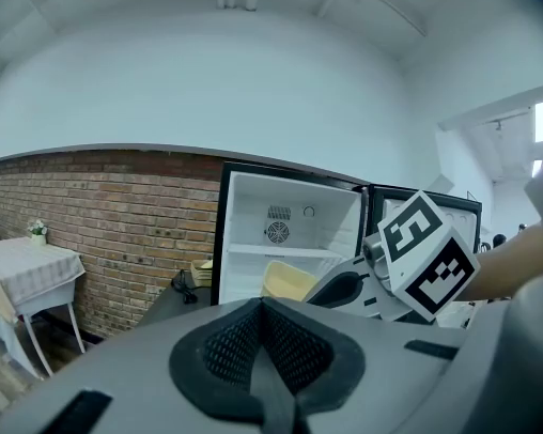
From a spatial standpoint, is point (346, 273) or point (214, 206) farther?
point (214, 206)

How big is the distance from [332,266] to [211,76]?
1140 mm

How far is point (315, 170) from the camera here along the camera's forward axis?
0.94m

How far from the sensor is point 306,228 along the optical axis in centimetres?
64.5

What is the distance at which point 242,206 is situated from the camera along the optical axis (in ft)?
1.94

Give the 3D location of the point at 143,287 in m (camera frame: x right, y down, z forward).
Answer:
(-0.769, 0.426, 0.757)

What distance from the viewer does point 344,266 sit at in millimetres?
197

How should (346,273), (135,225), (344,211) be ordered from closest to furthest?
(346,273)
(344,211)
(135,225)

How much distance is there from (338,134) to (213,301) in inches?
43.13

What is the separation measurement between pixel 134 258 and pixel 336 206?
3.575 feet

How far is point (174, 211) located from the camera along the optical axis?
818 mm

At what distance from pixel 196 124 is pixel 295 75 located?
70.6 cm

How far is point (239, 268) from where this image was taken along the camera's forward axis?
1.929ft

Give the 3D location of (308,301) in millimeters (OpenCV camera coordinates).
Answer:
(49, 109, 192)

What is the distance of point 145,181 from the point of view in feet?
2.52

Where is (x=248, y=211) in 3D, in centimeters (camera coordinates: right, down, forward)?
(-8.5, -2.2, 59.7)

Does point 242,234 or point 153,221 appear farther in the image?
point 153,221

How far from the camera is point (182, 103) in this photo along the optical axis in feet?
2.27

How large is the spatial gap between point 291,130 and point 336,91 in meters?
0.51

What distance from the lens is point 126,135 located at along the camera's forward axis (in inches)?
24.31

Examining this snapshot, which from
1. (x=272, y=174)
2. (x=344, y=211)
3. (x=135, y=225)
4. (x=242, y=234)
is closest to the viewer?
(x=272, y=174)

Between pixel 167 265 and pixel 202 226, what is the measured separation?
0.32m

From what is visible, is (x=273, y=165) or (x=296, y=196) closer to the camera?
(x=296, y=196)
